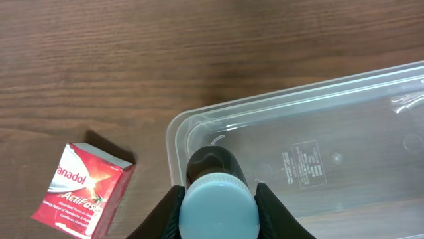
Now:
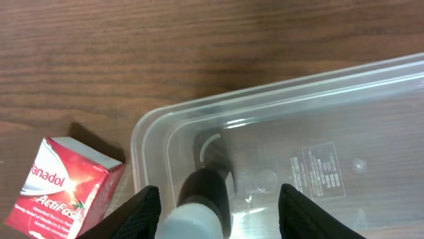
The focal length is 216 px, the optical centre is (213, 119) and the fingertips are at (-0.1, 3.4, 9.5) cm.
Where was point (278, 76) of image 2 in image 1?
[263, 89]
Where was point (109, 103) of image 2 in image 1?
[120, 113]
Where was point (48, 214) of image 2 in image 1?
[72, 208]
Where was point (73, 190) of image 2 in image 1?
[93, 186]
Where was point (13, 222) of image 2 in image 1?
[40, 216]
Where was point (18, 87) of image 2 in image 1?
[39, 100]
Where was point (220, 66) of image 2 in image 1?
[214, 81]
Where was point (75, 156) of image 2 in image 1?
[94, 158]
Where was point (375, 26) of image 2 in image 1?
[336, 50]
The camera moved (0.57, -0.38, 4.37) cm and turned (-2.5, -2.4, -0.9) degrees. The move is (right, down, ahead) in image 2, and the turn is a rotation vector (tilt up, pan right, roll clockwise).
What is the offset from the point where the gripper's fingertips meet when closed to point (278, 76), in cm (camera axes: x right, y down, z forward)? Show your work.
In image 1: (263, 89)
Lens distortion: small
Corrected for the turn = (263, 89) rotated by (2.5, 2.4, 0.9) degrees = (274, 80)
Shift in x = 274 − 278 = -4 px, too small to triangulate
Depth ≈ 20.8 cm
Right of the camera = (x − centre x) × depth ÷ focal length = (278 − 213) × 20.8 ÷ 216 = 6.3 cm
Down from the camera = (y − centre y) × depth ÷ focal length = (76 − 119) × 20.8 ÷ 216 = -4.1 cm
From the fingertips = (right, down, depth) − fingertips = (6.3, -4.1, 20.8) − (-0.1, 3.4, 9.5) = (6.4, -7.5, 11.3) cm
If I closed now, would that point be between the fingertips? no
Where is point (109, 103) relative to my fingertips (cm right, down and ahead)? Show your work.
In image 1: (120, 113)
Lens distortion: small
Corrected for the turn = (120, 113) rotated by (2.5, 2.4, 0.9) degrees = (131, 102)
Shift in x = 131 − 109 = 22 px
Pixels from centre = 131 − 213 = -82 px
Depth = (focal length × move right − pixels from centre × move ahead) ÷ shift = (216 × 0.57 − (-82) × 4.37) ÷ 22 = (123.12 − (-358.34)) ÷ 22 = 481.46 ÷ 22 = 21.9 cm
Right of the camera = (x − centre x) × depth ÷ focal length = (109 − 213) × 21.9 ÷ 216 = -10.5 cm
Down from the camera = (y − centre y) × depth ÷ focal length = (103 − 119) × 21.9 ÷ 216 = -1.6 cm
From the fingertips = (right, down, depth) − fingertips = (-10.5, -1.6, 21.9) − (-0.1, 3.4, 9.5) = (-10.4, -5.0, 12.4) cm
If I closed now, would that point be between the fingertips? no
